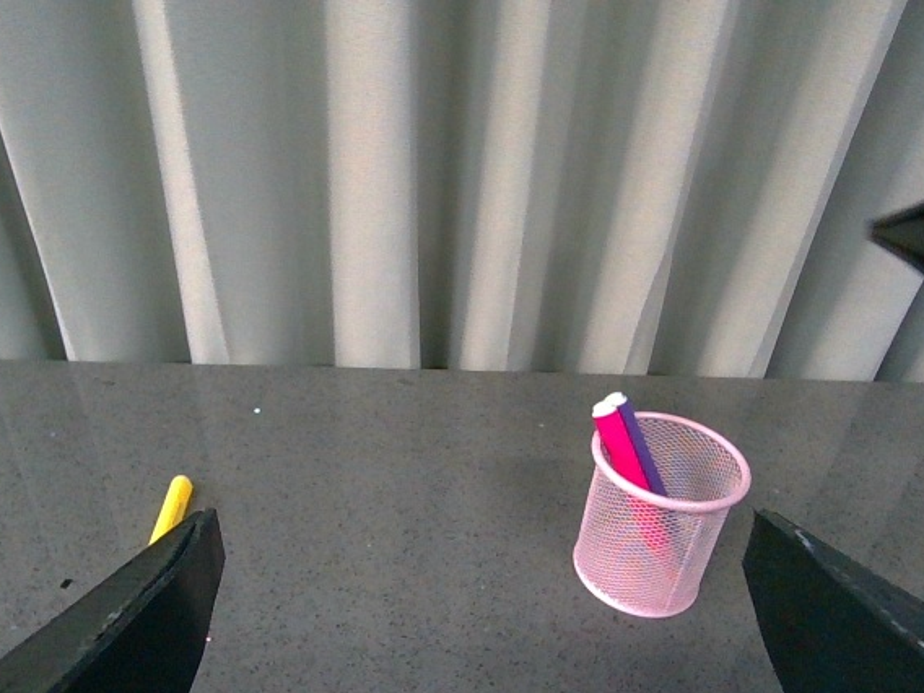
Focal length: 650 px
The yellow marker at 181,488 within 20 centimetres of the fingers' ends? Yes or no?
no
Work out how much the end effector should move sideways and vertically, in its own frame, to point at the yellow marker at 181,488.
18.1 centimetres left, then 22.3 centimetres down
